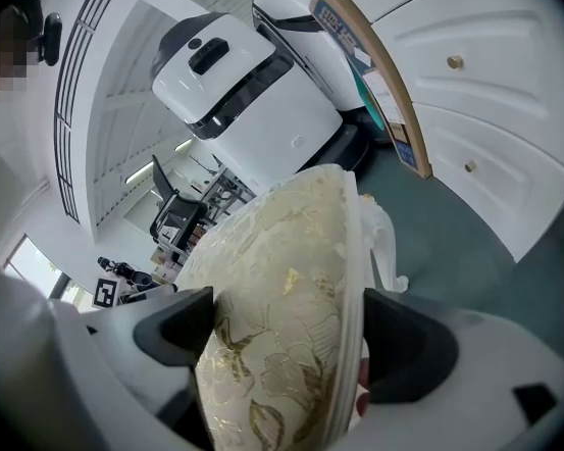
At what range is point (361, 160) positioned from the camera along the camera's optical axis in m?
0.654

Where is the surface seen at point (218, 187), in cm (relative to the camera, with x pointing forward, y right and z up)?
(184.4, -80.8, 48.3)

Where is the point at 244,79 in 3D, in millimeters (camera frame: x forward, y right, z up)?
(425, -143, 543)

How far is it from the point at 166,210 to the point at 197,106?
75.5 centimetres

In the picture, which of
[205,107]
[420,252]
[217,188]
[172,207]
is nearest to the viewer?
[420,252]

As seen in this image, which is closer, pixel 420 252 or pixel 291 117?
pixel 420 252

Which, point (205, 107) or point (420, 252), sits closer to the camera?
point (420, 252)

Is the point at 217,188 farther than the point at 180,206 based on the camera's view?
Yes

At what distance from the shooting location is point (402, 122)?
1.140 ft

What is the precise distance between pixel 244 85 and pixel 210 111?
0.536 feet

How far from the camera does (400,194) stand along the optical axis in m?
0.496

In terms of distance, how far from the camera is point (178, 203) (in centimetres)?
102.0

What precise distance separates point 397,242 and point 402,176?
291 mm

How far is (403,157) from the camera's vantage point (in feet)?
1.628

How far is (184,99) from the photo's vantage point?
43.1 centimetres

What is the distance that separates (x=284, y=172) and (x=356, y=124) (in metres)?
0.470

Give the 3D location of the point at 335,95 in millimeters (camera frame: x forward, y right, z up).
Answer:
(623, 277, 674)

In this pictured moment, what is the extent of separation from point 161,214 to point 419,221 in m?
1.352

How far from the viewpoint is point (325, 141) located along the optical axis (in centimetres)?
61.0

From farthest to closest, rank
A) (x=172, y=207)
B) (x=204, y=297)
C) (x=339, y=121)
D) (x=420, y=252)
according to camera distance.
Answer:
(x=172, y=207) → (x=339, y=121) → (x=420, y=252) → (x=204, y=297)

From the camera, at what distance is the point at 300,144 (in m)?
0.588

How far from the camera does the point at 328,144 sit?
2.077ft

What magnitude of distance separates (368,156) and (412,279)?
23.57 inches
